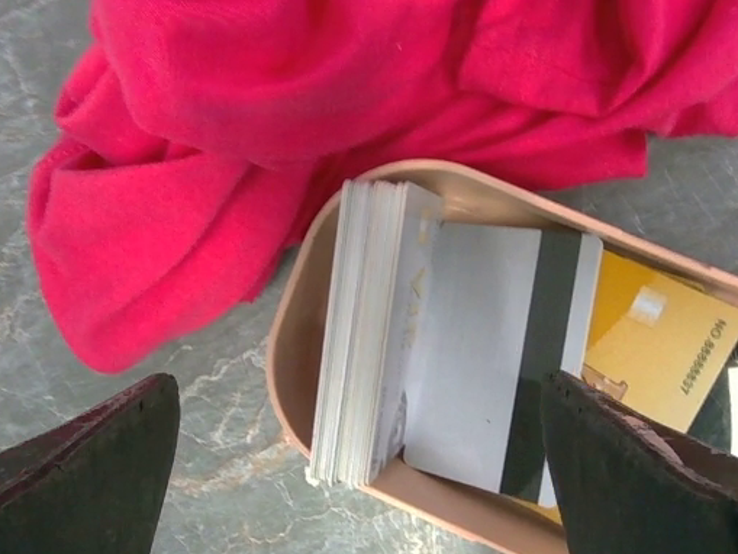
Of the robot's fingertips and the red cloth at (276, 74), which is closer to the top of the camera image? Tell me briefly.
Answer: The red cloth at (276, 74) is closer to the top edge than the robot's fingertips.
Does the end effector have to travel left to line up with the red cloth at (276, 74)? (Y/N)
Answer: Y
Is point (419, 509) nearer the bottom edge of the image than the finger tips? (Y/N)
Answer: Y.
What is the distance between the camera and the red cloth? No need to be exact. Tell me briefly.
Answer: 138 millimetres, roughly.
